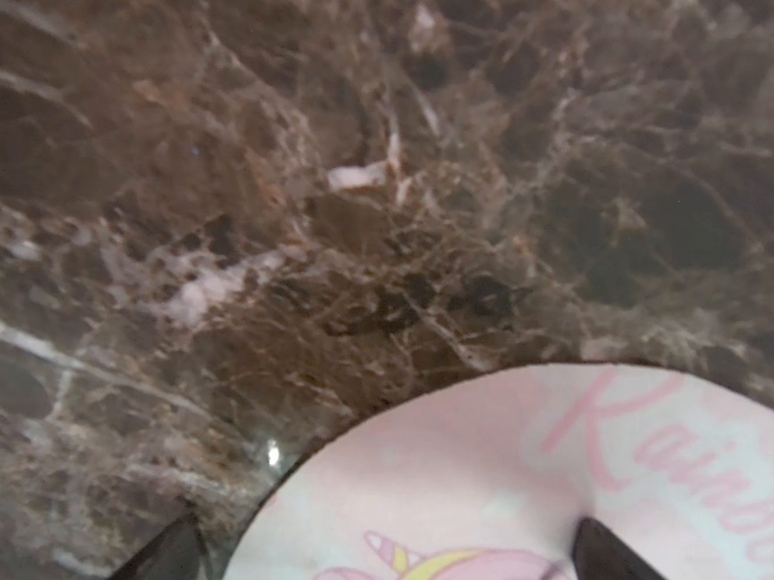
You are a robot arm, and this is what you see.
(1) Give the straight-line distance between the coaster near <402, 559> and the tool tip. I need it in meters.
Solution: 0.006 m
